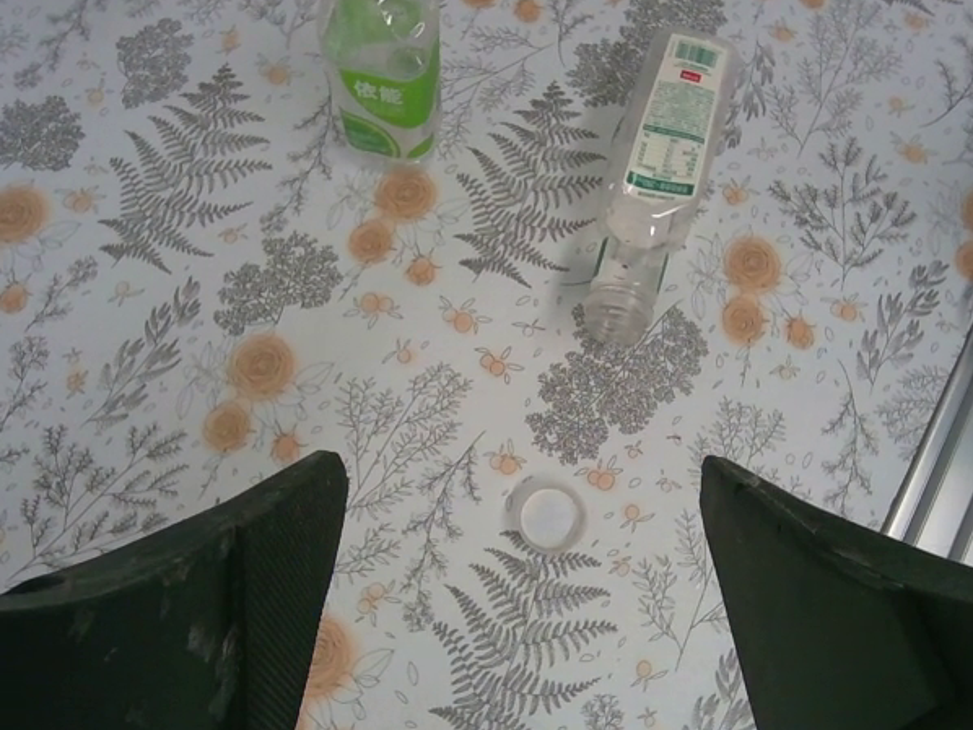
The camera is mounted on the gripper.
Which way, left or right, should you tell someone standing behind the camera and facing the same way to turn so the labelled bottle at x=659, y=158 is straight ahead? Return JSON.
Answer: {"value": "right"}
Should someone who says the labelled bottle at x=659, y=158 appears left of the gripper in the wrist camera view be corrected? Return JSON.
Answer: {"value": "yes"}
